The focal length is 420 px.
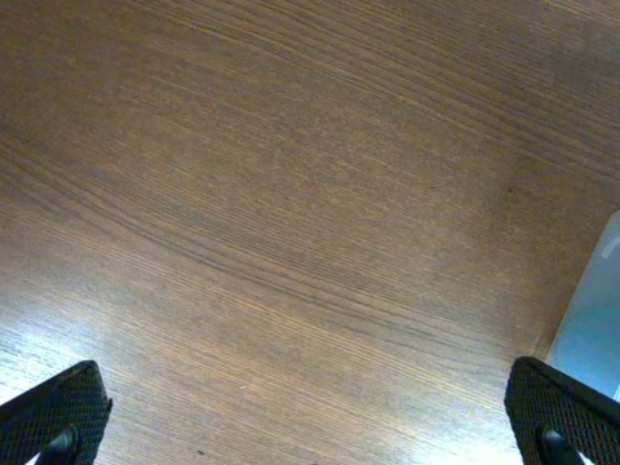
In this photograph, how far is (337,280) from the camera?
1.041ft

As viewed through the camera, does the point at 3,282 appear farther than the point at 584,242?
Yes

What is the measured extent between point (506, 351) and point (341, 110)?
22.0 cm

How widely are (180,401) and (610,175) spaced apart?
1.204 feet

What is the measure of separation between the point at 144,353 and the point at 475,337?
25.6 centimetres

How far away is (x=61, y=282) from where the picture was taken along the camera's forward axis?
32.7 cm

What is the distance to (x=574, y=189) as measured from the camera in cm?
30.5

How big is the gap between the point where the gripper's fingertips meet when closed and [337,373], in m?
0.240

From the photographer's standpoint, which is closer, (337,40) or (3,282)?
(337,40)

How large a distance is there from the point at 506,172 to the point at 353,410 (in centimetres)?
21.4

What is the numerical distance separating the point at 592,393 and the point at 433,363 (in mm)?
259

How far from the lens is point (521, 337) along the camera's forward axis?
0.314 meters

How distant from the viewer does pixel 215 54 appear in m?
0.310

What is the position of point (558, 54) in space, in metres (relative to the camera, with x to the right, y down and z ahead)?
(0.179, -0.128, 0.299)

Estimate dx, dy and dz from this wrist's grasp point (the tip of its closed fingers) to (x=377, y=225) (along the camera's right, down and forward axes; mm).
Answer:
(51, -39, 218)

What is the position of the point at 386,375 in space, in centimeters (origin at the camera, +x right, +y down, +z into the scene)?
(5.9, 10.9, 32.1)

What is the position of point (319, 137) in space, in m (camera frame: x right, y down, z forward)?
(0.007, -0.070, 0.311)

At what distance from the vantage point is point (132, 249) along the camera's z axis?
32.3cm

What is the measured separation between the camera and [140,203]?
0.320 meters

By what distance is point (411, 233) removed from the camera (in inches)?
12.30

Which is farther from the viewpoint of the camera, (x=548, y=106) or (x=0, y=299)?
(x=0, y=299)

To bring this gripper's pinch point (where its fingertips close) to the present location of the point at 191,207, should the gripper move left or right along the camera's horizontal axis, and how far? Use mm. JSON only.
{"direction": "left", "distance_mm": 89}

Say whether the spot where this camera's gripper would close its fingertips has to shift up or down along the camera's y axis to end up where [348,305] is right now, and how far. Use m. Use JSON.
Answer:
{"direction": "down", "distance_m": 0.021}

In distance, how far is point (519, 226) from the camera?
309mm

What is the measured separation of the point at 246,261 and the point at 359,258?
0.086 metres
